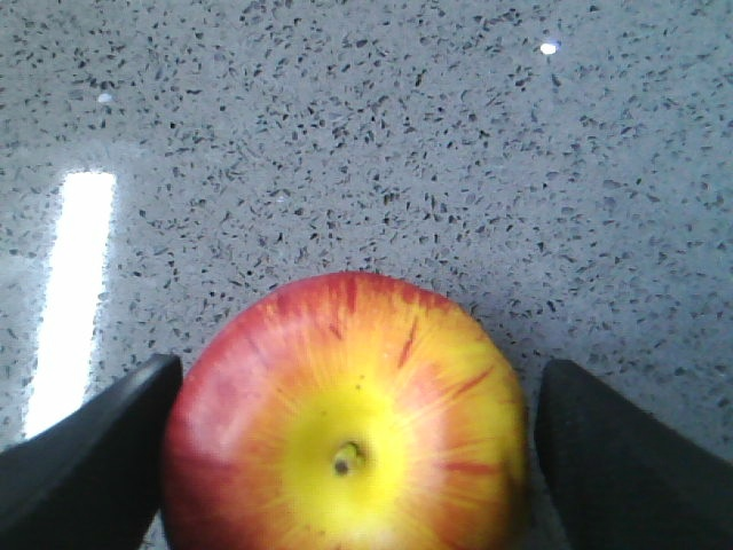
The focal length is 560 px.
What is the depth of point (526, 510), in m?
0.10
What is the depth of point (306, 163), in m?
0.17
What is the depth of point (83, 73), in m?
0.18
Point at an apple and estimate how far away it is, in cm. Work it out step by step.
Location: (349, 417)
Edge pixels: (172, 411), (525, 411)
Size in pixels = 525 − 172 = 353 px
True size ≈ 6.5 cm
Distance from the camera = focal length × true size / size in pixels = 560 × 6.5 / 353 = 10.3 cm
